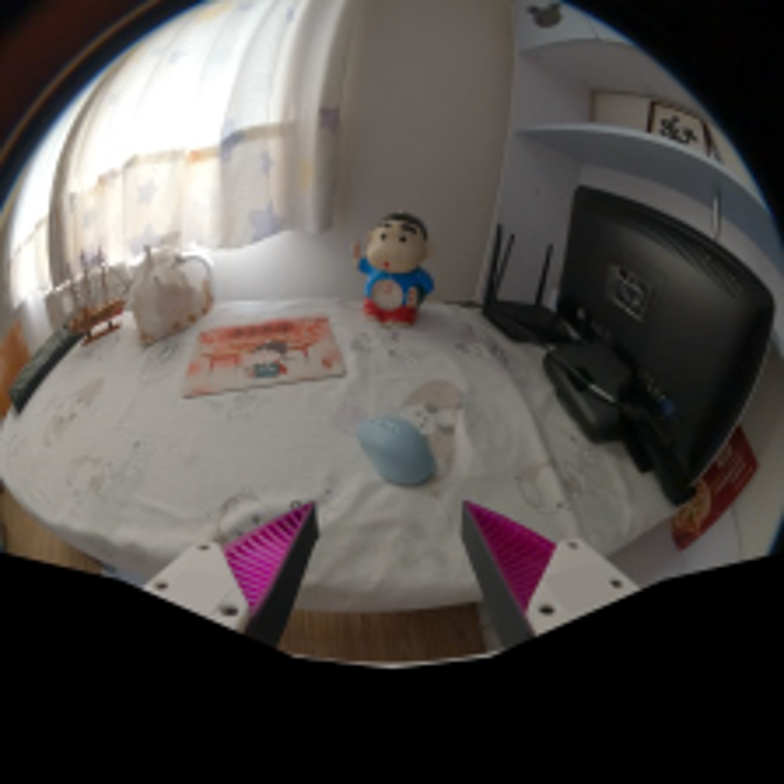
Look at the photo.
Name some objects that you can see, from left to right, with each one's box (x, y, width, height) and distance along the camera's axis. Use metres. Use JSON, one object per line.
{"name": "white ceramic teapot", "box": [126, 248, 88, 98], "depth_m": 0.444}
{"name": "red cartoon placemat", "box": [182, 315, 164, 84], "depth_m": 0.501}
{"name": "cartoon boy figurine", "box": [245, 340, 42, 38], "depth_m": 0.470}
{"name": "cartoon boy figurine", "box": [354, 214, 80, 112], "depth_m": 0.487}
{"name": "light blue computer mouse", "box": [357, 416, 81, 70], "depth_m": 0.327}
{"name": "black wireless router", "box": [483, 224, 95, 119], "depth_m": 0.622}

